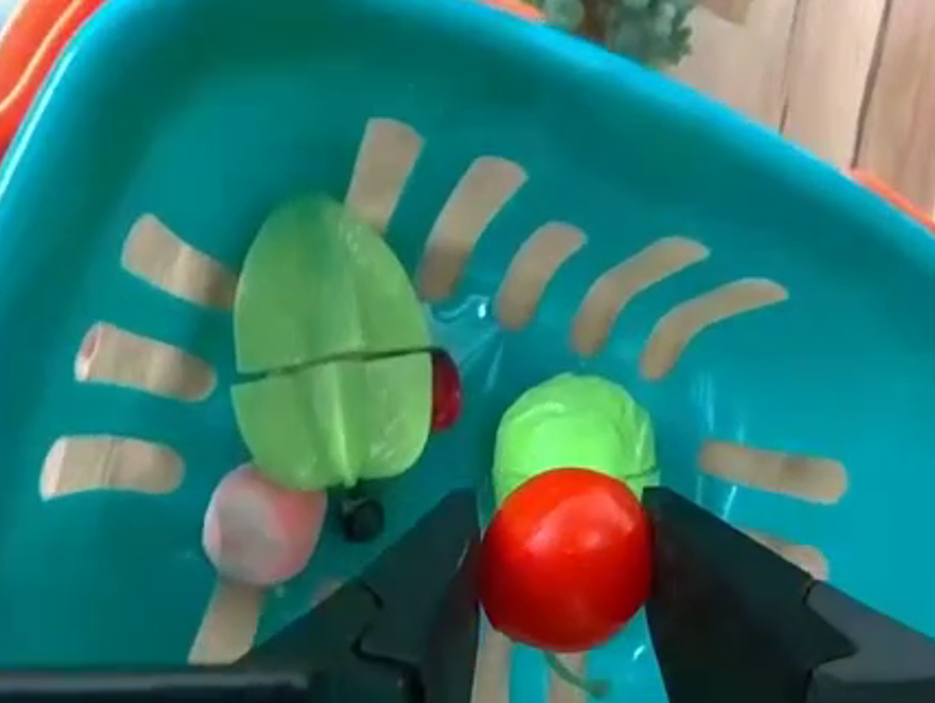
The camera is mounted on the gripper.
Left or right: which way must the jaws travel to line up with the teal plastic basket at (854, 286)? right
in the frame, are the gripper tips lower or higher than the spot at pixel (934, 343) lower
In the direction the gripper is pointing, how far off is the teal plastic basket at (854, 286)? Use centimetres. 7.9
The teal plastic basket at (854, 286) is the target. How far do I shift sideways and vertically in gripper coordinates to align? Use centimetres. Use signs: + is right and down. 7.6, -2.2
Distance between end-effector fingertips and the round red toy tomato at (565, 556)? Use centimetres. 1.6
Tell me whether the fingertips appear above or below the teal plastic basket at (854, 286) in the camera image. below
